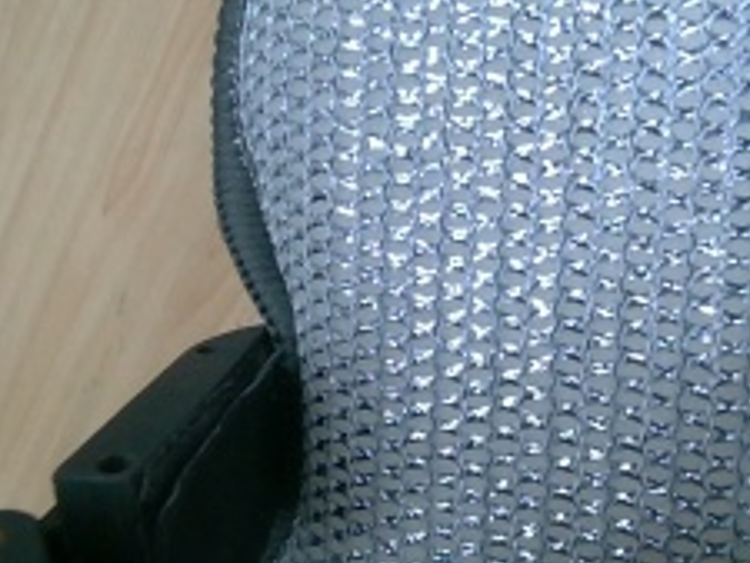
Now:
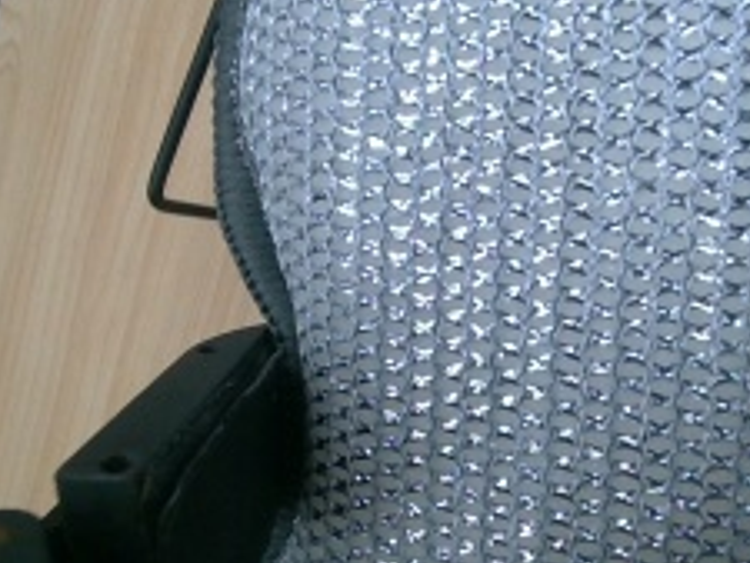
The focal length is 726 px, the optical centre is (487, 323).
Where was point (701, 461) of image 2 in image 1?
moved
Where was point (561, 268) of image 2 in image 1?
moved
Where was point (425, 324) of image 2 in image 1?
moved
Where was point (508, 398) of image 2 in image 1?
moved
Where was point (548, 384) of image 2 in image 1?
moved
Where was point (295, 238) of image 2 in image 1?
moved
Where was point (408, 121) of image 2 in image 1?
moved
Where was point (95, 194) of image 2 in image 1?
out of view
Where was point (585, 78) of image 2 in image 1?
moved
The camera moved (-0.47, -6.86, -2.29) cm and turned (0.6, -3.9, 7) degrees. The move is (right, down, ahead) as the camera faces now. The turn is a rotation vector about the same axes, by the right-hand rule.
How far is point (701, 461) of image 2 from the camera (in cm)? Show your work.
Same point in image 1: it moved, so can't triangulate
Depth by eye: about 8.0 cm
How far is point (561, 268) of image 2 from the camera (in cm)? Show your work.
Same point in image 1: it moved, so can't triangulate
Depth by eye: about 7.9 cm
